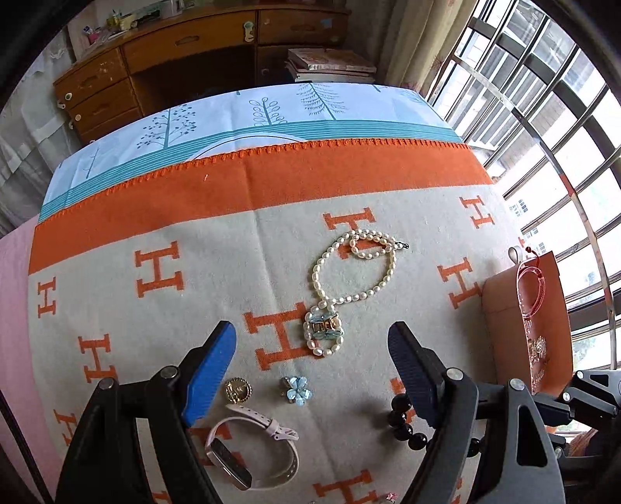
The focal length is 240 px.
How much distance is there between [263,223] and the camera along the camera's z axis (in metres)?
0.194

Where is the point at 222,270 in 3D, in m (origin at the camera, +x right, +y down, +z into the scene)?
(-0.067, 0.006, 0.177)

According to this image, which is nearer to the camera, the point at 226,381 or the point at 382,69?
the point at 226,381

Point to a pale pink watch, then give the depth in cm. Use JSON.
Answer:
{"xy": [252, 454], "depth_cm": 13.0}

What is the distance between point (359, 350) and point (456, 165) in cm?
27.2

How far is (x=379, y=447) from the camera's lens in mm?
140

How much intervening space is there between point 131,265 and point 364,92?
0.388 m

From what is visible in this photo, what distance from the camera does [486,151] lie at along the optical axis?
1211 millimetres

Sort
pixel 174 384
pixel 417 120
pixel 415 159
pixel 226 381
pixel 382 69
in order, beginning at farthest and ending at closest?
pixel 382 69, pixel 417 120, pixel 415 159, pixel 226 381, pixel 174 384

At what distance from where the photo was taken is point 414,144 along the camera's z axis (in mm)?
259

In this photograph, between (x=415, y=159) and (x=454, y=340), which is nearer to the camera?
(x=454, y=340)

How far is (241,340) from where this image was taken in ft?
0.527

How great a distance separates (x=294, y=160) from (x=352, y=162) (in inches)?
2.39

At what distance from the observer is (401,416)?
0.142 m

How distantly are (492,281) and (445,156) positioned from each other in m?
0.180

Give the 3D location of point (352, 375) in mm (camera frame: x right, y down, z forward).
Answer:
(32, 83, 160)

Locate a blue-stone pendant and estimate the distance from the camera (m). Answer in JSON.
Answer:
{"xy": [324, 327], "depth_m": 0.168}

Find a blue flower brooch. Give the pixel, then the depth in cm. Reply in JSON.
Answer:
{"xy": [298, 390], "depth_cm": 14.2}

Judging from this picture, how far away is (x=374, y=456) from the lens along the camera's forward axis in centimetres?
13.7

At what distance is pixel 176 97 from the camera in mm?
788

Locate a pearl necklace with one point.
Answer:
[351, 287]
